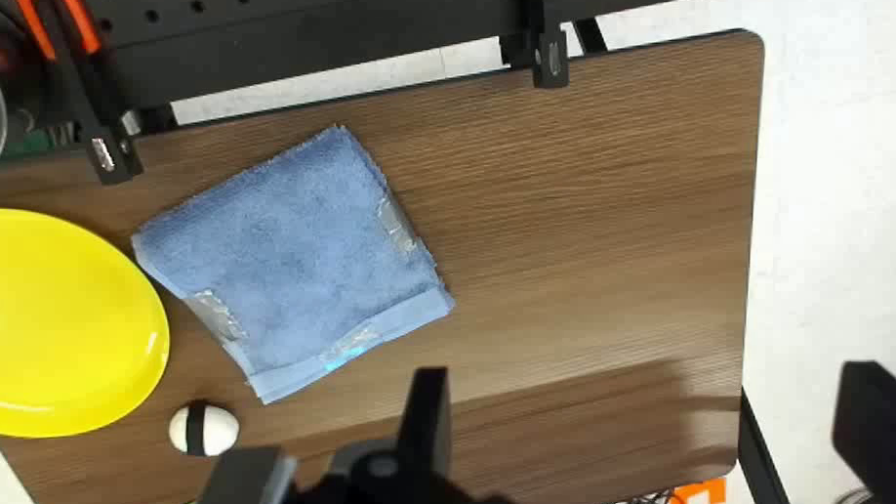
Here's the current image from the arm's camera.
For a two-finger grasp, how wide is the towel at [291, 256]?
a. 15.9cm
b. 7.1cm
c. 10.6cm
a
Quick one: depth of the towel at [291, 256]?
a. 99.6cm
b. 48.7cm
b
